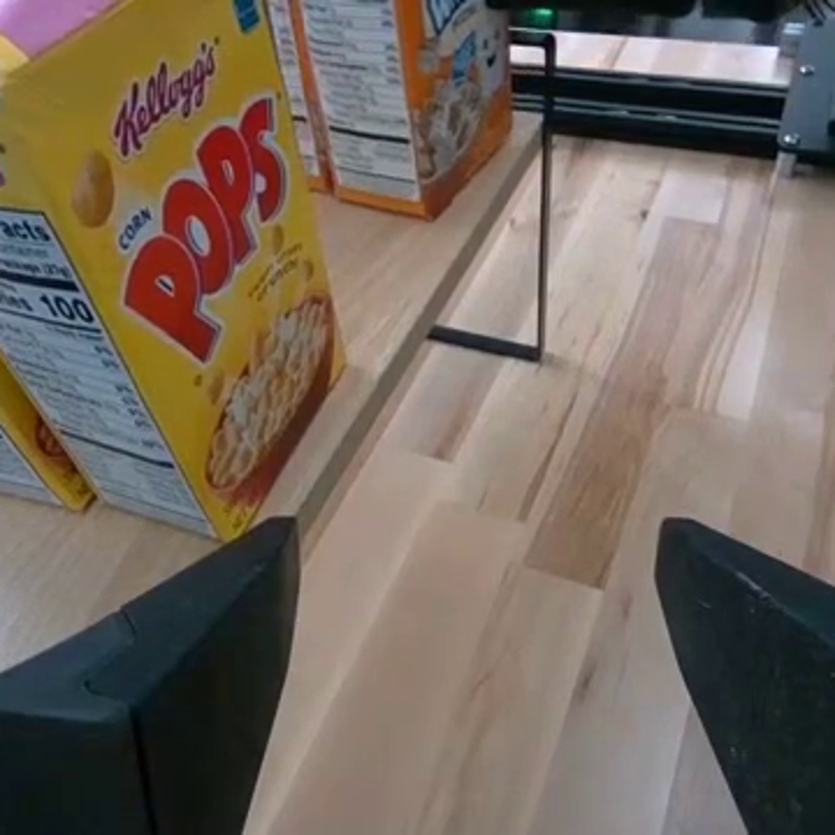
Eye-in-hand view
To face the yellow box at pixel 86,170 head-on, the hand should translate 2.6 inches left and 2.1 inches up.
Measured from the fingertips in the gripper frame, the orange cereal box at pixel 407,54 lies 0.6 inches left, 3.3 inches up and 6.2 inches forward.
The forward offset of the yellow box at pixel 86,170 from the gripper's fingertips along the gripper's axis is 1.3 inches.
